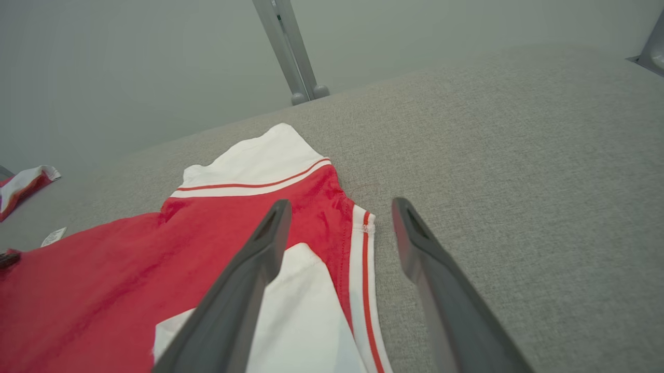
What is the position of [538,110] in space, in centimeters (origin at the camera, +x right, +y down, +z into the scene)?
(19.4, -7.1, 23.3)

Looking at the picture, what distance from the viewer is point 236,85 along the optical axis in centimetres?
59.1

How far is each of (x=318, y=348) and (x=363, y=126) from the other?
21.1 centimetres

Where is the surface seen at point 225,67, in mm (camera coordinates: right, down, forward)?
(-235, -262, 558)

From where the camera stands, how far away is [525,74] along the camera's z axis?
0.915 feet

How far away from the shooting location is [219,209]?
22.8cm

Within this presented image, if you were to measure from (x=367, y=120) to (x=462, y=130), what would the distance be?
0.098m

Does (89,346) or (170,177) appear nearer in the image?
(89,346)

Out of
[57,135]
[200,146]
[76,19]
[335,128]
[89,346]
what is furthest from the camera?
[57,135]

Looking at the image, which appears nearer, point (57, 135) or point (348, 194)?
point (348, 194)

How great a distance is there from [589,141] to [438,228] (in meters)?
0.150

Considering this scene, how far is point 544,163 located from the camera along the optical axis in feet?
0.632

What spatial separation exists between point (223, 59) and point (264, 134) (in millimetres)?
340

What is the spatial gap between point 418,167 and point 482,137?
65 millimetres

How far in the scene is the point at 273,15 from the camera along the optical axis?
489mm

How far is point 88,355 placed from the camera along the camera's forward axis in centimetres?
17.5

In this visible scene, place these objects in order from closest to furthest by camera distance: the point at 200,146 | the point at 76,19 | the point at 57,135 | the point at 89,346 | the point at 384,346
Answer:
the point at 384,346 < the point at 89,346 < the point at 200,146 < the point at 76,19 < the point at 57,135

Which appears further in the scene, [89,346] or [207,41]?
[207,41]

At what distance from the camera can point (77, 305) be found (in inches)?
7.92

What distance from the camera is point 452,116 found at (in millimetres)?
253

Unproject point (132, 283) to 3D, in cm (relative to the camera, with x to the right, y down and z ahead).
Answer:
(-16.3, 8.0, 20.4)

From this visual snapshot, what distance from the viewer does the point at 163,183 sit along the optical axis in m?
0.303

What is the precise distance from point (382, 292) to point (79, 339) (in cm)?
23.4
